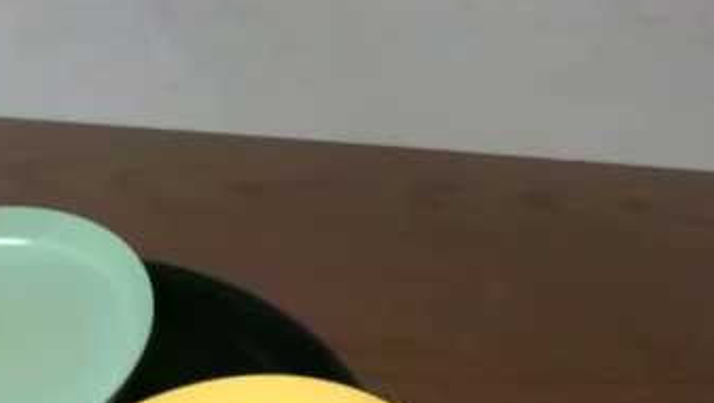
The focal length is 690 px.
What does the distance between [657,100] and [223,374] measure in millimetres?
423

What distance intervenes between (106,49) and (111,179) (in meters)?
0.127

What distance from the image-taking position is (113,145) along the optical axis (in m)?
0.587

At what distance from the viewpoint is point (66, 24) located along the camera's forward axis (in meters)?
0.577

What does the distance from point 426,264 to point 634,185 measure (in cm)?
22.1

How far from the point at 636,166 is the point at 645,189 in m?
0.039

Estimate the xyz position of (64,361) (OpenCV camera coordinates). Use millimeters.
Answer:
(-143, 78, 321)

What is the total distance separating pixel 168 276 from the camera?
38.3cm

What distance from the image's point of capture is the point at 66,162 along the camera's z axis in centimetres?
55.3

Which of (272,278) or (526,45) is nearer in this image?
(272,278)

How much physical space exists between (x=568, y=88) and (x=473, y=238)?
172 millimetres

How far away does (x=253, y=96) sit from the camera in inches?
23.16

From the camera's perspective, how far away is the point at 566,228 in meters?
0.501

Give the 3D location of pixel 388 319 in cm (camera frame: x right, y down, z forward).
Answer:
(1.8, 6.8, 39.3)

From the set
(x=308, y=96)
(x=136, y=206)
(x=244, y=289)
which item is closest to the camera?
(x=244, y=289)

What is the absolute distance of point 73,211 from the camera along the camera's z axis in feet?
1.578

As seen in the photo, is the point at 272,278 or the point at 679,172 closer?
the point at 272,278

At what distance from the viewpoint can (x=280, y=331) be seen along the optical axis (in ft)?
1.169

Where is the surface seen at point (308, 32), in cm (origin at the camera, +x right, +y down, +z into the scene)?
(-4.0, -13.5, 56.1)

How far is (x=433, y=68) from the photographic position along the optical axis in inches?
22.31

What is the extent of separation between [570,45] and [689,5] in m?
0.088

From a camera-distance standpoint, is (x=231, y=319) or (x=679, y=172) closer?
(x=231, y=319)

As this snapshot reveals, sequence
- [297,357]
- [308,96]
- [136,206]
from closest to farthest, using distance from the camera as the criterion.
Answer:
[297,357]
[136,206]
[308,96]
